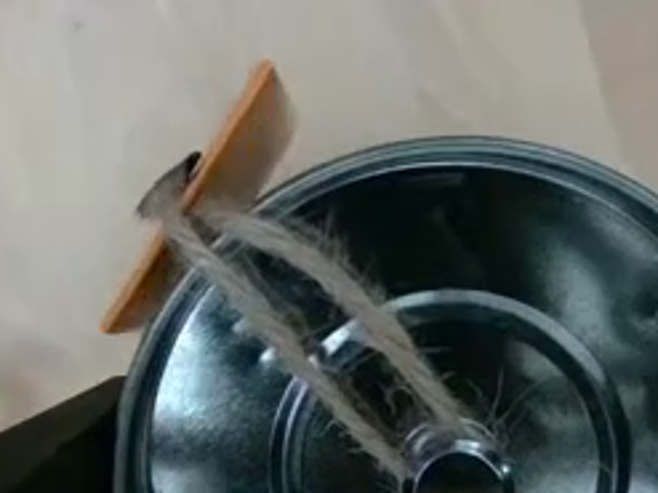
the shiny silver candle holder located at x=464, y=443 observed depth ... 8.5 centimeters
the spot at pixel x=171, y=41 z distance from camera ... 21.9 centimeters
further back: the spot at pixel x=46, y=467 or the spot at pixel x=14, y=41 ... the spot at pixel x=14, y=41
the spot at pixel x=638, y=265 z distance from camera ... 9.0 centimeters
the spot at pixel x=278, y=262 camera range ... 9.1 centimeters
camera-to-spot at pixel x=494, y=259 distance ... 9.1 centimeters
